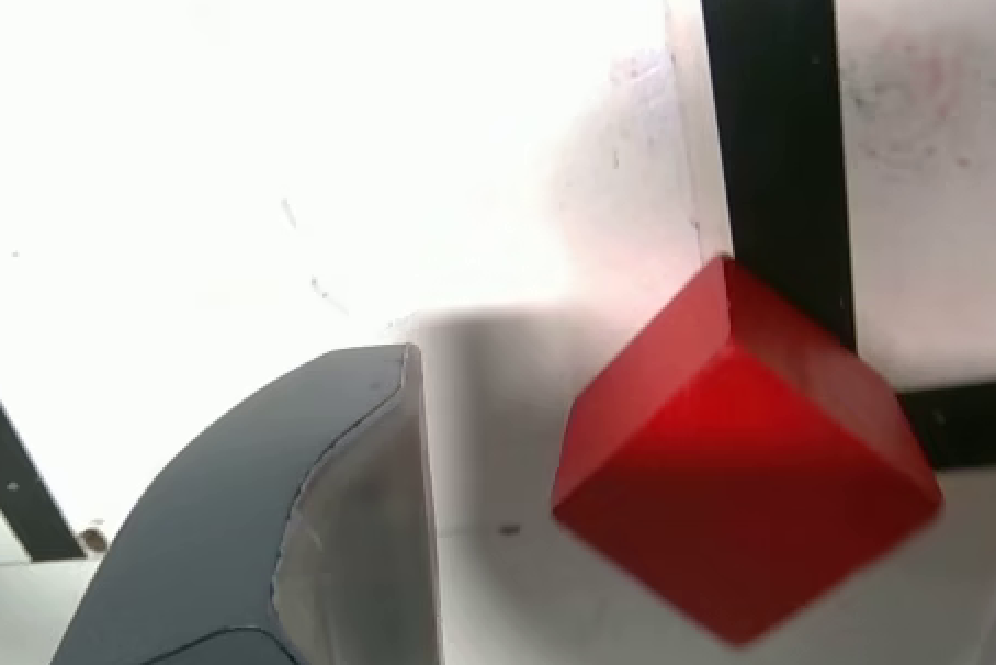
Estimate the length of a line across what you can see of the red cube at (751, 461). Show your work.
True size: about 5.2 cm
Edges: (636, 581), (852, 356)
Size in the image = sqrt((852 - 636)^2 + (581 - 356)^2) = 312 px
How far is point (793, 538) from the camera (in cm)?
12.6
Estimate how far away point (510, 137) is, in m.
0.15
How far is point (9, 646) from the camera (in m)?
0.26
